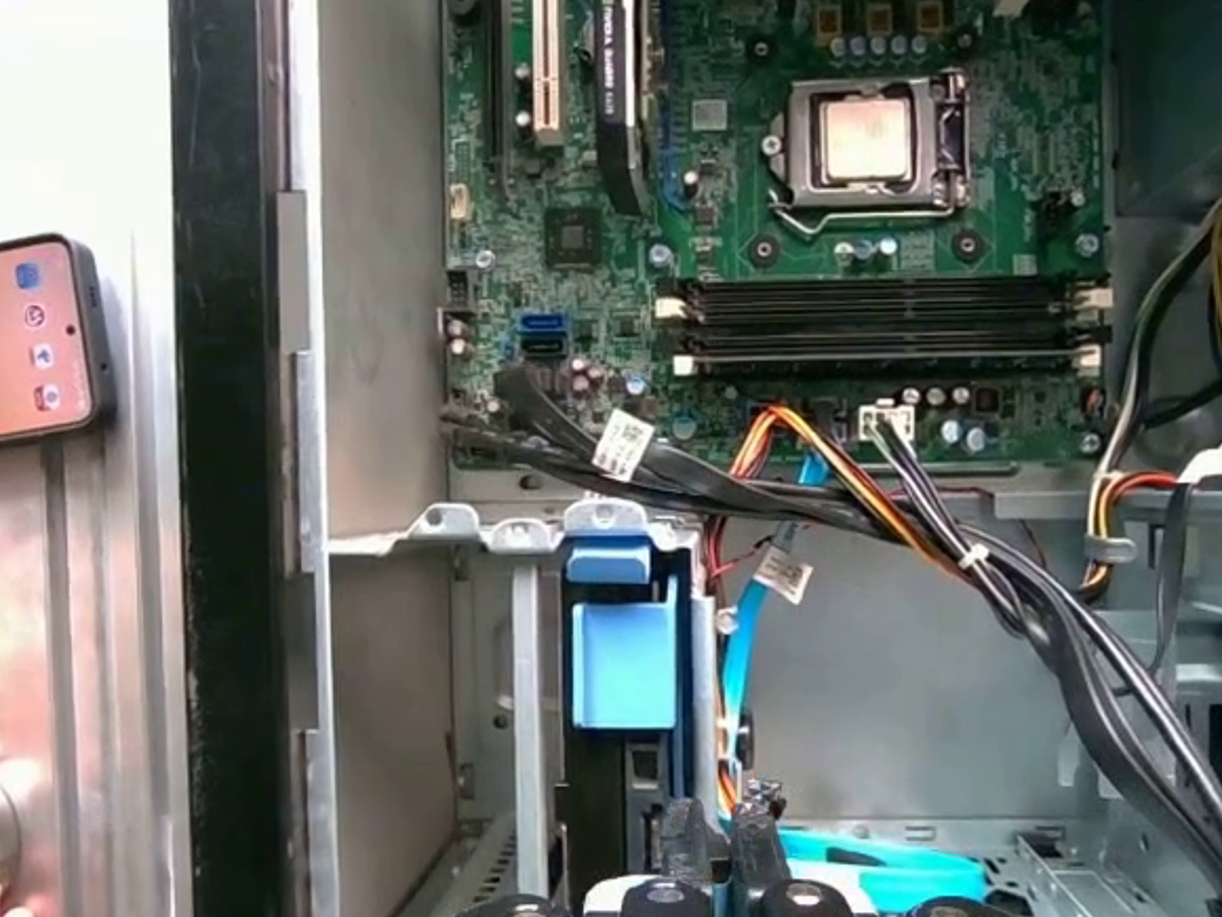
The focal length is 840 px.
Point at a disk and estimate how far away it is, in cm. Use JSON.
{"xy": [622, 658], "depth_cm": 17.5}
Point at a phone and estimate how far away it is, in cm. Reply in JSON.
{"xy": [41, 342], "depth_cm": 32.8}
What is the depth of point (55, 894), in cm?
34.8
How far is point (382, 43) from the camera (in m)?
0.259
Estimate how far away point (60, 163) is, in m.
0.338
